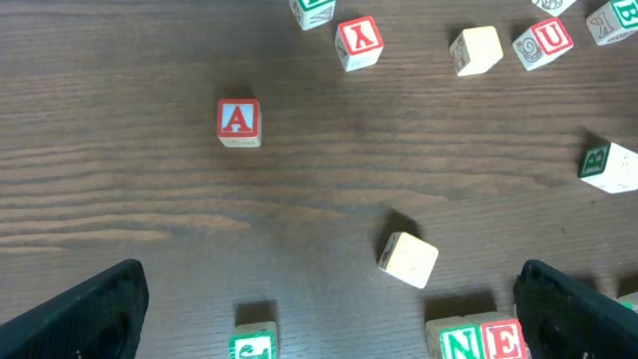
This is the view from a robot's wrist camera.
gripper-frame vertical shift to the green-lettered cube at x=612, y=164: 7.4 cm down
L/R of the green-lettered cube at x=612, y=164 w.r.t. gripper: Right
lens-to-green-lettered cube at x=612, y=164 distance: 30.3 cm
